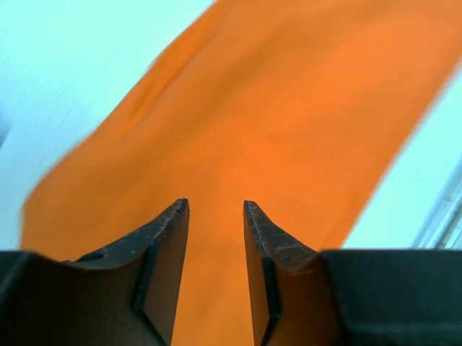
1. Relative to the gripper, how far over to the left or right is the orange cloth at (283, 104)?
I'd say 6.4 centimeters to the right.
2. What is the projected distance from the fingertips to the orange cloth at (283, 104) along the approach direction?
It's 16.1 centimeters.
